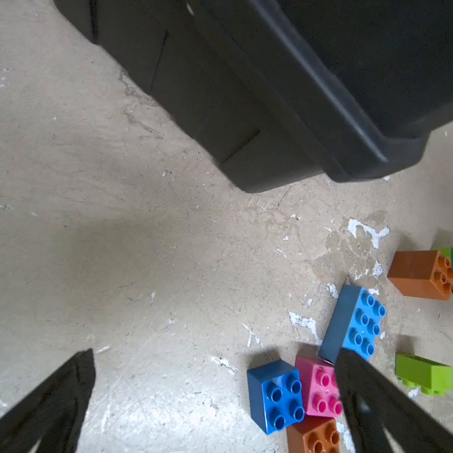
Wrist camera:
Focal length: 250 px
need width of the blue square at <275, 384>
About 3.6 centimetres across.
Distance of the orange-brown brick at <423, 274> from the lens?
About 23.3 centimetres.
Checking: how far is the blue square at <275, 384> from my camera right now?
The blue square at <275, 384> sits about 17.0 centimetres away.
